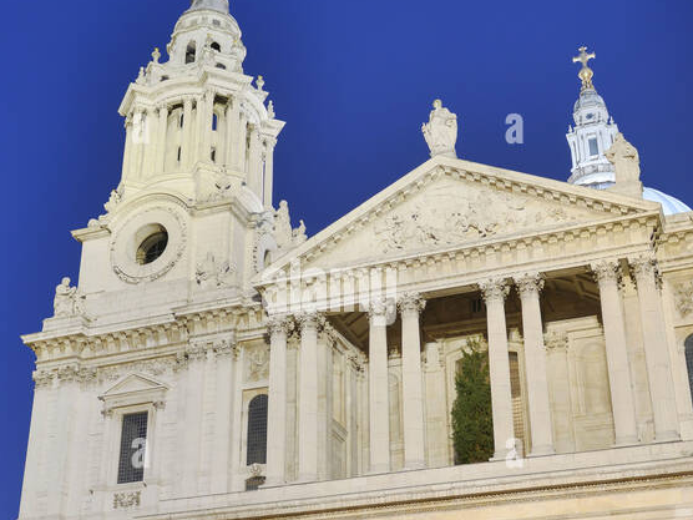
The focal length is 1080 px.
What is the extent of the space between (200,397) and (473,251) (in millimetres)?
12508

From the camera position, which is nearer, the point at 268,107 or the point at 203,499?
the point at 203,499

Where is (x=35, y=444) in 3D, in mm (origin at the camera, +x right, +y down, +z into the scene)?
(-13250, 7854, 45164)

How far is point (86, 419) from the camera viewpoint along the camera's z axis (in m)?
45.2

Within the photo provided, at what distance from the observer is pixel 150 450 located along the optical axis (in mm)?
43374

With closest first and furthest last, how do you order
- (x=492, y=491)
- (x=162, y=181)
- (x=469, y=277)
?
(x=492, y=491) < (x=469, y=277) < (x=162, y=181)

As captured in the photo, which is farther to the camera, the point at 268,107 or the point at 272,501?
the point at 268,107

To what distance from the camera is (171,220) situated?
48883mm

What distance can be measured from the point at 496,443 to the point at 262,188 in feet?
76.9

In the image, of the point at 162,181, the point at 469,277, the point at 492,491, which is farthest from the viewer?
the point at 162,181

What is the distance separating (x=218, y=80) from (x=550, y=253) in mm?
22036

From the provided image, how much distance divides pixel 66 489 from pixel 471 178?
67.7ft

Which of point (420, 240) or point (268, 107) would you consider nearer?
point (420, 240)

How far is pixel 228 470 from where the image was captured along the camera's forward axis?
135 ft

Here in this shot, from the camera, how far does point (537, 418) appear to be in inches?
1425

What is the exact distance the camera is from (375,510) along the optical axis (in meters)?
34.6

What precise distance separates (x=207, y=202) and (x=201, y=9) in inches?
569

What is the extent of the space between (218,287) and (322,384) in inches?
306

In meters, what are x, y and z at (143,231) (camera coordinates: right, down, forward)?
(-9.33, -1.28, 49.67)

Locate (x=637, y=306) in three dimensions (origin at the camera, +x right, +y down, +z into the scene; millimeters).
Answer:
(10034, 1622, 37353)

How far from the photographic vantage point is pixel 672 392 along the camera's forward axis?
1389 inches

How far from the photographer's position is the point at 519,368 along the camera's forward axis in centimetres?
4097

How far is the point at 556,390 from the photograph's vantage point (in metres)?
39.2
